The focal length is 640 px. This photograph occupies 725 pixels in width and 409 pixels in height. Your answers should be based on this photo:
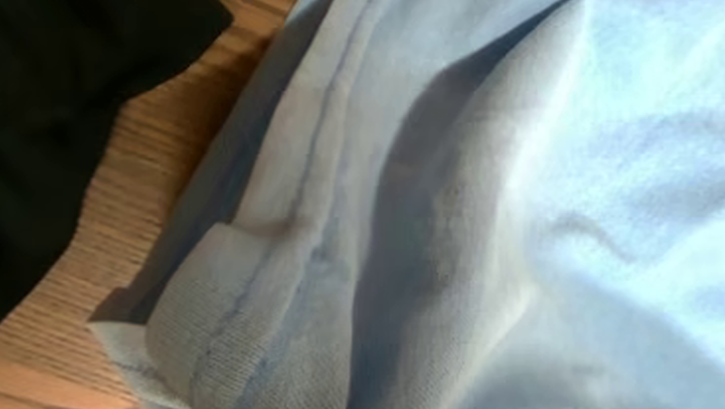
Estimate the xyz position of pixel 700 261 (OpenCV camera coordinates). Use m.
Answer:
(0.113, 0.020, 0.230)

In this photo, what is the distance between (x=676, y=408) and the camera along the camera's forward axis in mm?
248

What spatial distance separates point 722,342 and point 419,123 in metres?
0.14

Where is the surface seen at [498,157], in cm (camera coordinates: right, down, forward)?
(4.0, -1.4, 19.8)

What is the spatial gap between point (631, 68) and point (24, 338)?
224 mm

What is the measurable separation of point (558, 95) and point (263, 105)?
0.09 metres

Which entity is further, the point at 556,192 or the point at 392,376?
the point at 556,192

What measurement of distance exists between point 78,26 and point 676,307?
21.3 centimetres

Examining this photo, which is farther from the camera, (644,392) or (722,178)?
(644,392)

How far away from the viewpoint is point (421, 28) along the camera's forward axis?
201 mm

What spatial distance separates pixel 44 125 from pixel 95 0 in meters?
0.04

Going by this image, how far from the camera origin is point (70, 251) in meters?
0.21

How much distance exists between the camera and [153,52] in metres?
0.18

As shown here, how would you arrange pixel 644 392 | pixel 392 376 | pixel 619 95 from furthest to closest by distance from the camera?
1. pixel 644 392
2. pixel 619 95
3. pixel 392 376

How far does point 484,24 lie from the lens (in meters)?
0.20

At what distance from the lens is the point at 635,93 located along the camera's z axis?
21.4 centimetres

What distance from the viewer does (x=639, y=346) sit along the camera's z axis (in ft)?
0.78

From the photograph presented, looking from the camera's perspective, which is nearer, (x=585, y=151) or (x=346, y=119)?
(x=346, y=119)

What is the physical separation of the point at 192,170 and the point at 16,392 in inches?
4.44

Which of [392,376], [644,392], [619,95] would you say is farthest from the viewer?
[644,392]

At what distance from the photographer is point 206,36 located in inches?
7.63

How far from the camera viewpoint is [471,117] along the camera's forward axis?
20.1cm

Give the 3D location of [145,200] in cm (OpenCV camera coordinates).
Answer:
(-7.3, -0.1, 21.0)
